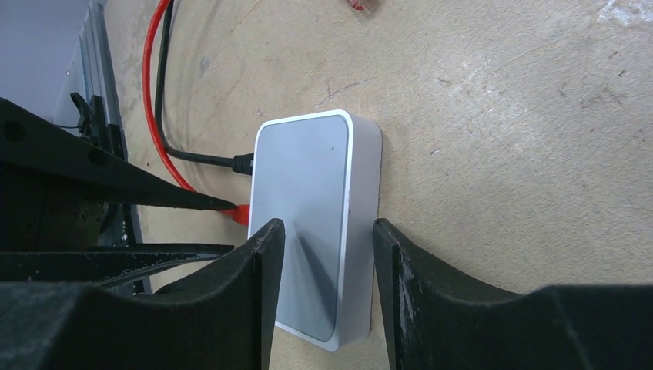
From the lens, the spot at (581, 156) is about 106 millimeters away.
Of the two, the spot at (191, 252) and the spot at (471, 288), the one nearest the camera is the spot at (471, 288).
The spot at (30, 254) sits 124 millimeters from the camera.
